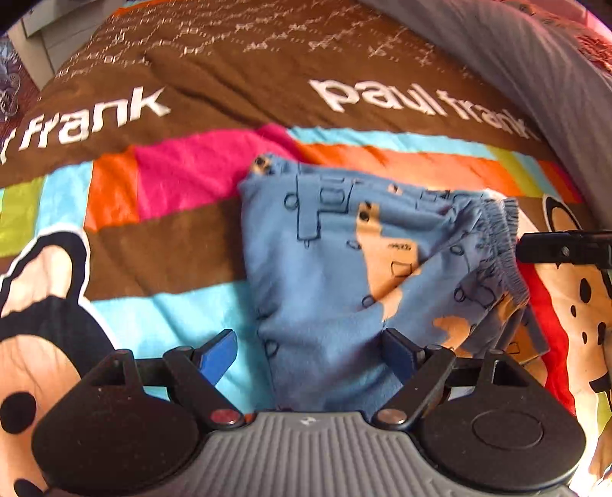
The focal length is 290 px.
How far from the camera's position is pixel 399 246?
0.592 ft

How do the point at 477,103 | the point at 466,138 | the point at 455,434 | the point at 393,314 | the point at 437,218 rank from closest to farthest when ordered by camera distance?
the point at 455,434, the point at 393,314, the point at 437,218, the point at 466,138, the point at 477,103

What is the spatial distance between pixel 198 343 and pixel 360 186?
0.468ft

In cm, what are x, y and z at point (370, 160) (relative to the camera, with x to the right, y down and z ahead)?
(5.4, -9.5, 24.1)

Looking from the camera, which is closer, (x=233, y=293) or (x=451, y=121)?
(x=233, y=293)

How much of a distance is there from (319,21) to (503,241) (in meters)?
0.54

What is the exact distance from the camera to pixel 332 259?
17.2 centimetres

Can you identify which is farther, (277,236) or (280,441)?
(277,236)

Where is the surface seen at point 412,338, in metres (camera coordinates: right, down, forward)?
(0.060, 0.042, 0.154)

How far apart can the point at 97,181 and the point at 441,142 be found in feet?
1.17

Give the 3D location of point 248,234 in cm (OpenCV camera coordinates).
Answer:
(-3.8, -1.9, 17.3)

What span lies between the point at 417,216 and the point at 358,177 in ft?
0.18

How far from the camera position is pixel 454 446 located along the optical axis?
0.143 feet

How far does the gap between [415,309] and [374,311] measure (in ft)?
0.10

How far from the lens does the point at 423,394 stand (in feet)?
0.22

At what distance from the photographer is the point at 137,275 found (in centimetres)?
16.5

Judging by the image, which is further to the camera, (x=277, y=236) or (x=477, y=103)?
(x=477, y=103)

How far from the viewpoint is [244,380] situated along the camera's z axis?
14.7 centimetres

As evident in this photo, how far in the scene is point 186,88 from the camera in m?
0.26

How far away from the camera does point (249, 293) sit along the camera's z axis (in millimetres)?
172

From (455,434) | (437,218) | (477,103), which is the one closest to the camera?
(455,434)

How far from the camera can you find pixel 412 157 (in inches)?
10.05

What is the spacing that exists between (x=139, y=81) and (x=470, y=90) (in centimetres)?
51.5
